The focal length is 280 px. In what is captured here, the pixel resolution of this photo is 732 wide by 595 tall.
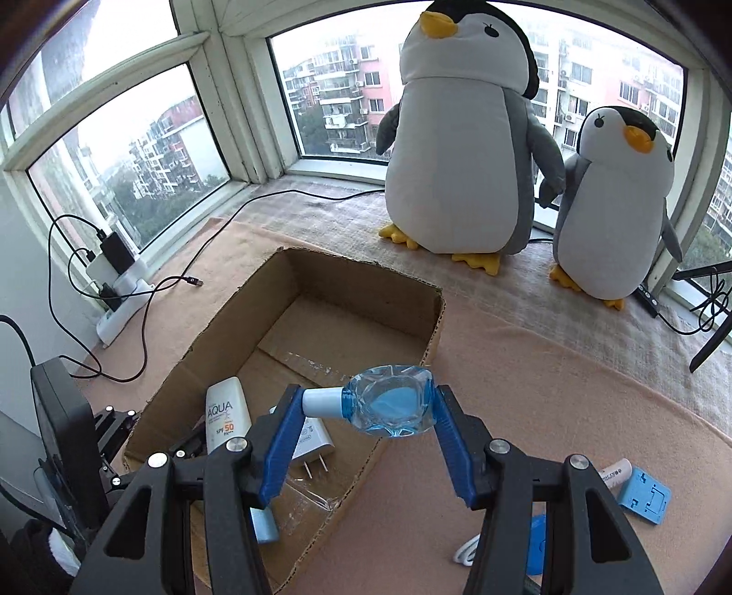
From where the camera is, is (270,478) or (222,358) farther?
(222,358)

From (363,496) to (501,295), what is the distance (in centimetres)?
22.8

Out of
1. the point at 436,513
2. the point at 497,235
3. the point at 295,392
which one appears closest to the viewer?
the point at 295,392

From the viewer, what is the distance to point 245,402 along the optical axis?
0.691ft

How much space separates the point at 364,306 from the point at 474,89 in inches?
8.90

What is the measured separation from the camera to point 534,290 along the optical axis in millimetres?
268

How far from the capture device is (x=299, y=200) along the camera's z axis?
0.447 m

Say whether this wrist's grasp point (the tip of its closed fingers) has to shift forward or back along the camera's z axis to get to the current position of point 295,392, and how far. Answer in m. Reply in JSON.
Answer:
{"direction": "back", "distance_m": 0.022}

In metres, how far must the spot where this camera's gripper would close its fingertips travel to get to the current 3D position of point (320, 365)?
0.121

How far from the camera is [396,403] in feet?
0.341

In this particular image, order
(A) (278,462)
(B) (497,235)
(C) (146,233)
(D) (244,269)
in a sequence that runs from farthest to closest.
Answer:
(C) (146,233)
(D) (244,269)
(B) (497,235)
(A) (278,462)

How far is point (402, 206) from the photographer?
295mm

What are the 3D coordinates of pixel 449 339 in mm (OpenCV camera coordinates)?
(74, 19, 247)

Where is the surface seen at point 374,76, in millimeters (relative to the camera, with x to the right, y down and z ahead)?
(10, -364, 310)

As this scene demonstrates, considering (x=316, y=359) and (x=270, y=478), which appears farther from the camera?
(x=316, y=359)

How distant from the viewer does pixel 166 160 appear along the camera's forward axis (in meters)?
0.373

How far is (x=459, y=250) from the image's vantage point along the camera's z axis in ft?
0.968

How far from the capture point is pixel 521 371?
0.710 ft

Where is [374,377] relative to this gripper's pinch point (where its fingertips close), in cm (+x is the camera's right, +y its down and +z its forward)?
(0.1, -1.3, -2.0)

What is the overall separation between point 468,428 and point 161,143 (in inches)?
24.11

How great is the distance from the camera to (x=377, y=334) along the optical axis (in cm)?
25.4

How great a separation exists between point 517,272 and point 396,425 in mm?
260

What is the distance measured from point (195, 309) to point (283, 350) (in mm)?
165

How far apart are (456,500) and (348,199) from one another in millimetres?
420

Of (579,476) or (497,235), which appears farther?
(497,235)

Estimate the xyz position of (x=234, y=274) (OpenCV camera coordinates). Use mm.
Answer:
(-179, -59, 348)

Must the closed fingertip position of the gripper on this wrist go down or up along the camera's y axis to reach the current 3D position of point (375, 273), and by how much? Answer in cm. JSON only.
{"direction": "up", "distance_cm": 7.2}
